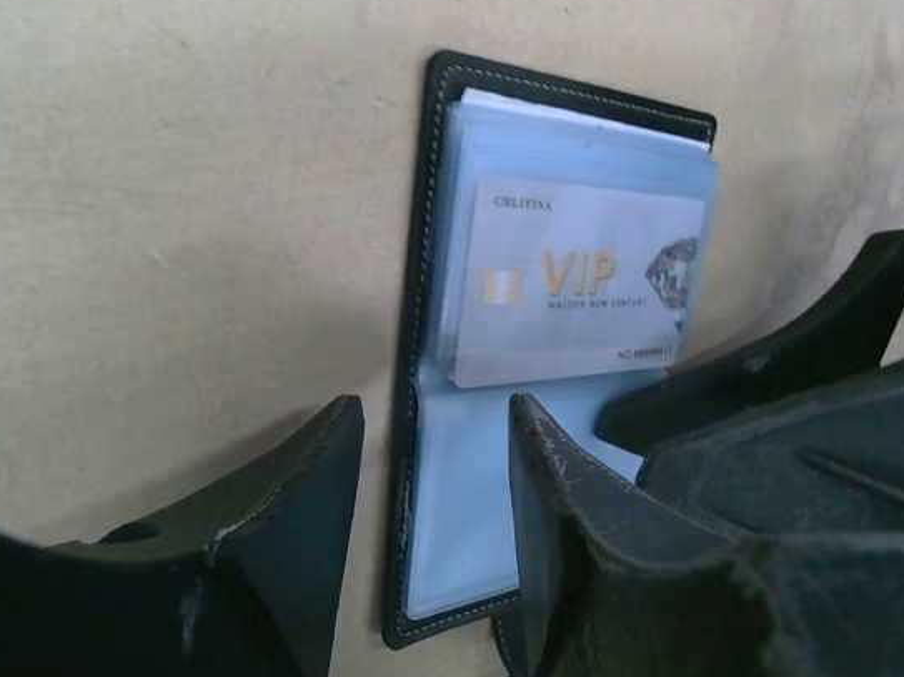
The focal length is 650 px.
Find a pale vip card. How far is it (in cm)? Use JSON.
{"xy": [581, 270], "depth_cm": 17.9}
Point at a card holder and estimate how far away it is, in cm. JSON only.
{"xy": [452, 578], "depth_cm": 18.2}
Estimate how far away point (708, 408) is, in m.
0.20
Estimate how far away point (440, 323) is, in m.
0.16
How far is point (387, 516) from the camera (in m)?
0.18
